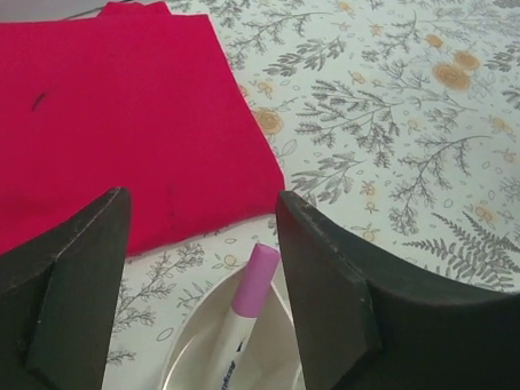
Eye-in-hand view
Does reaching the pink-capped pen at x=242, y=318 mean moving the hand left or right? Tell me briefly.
From the hand's current position, the pink-capped pen at x=242, y=318 is to the right.
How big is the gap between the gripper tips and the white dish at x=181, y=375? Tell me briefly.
The distance from the fingertips to the white dish at x=181, y=375 is 8.2cm.
